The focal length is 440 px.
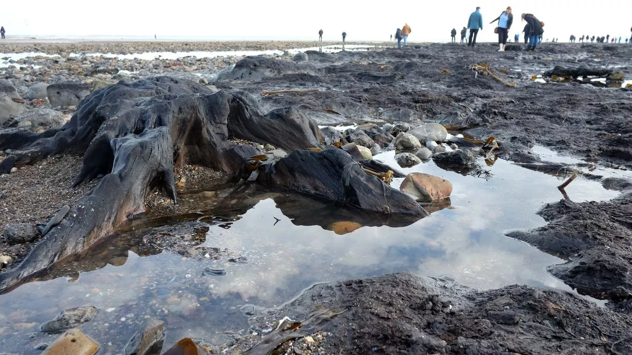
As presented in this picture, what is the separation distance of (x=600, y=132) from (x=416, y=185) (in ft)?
15.3

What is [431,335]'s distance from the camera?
2.23m

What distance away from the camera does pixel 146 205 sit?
12.8 feet

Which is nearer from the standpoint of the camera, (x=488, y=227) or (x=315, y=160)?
(x=488, y=227)

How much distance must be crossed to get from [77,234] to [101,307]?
0.84m

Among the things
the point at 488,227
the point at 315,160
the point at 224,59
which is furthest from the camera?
the point at 224,59

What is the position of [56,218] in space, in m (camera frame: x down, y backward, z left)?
(0.29, -3.13, 1.84)

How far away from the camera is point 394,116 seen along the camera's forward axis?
29.8 ft

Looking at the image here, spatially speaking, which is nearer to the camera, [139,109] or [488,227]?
[488,227]

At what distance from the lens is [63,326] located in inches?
90.0

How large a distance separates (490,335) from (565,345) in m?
0.34

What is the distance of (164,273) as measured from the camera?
287cm

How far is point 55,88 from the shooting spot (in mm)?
9125

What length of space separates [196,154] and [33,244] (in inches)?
85.4

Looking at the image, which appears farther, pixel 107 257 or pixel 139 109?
pixel 139 109

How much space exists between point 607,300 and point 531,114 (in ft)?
23.0

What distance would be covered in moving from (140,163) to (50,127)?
13.1 ft

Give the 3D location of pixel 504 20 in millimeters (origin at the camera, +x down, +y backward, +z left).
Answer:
(-8149, -22859, -9804)

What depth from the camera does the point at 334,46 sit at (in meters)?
45.6

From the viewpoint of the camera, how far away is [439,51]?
2658 centimetres

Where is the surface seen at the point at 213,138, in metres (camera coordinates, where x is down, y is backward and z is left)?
(-0.45, -5.13, 1.19)

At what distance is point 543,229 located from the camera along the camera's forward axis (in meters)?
3.62

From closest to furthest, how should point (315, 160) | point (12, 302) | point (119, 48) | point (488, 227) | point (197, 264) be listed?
point (12, 302) < point (197, 264) < point (488, 227) < point (315, 160) < point (119, 48)
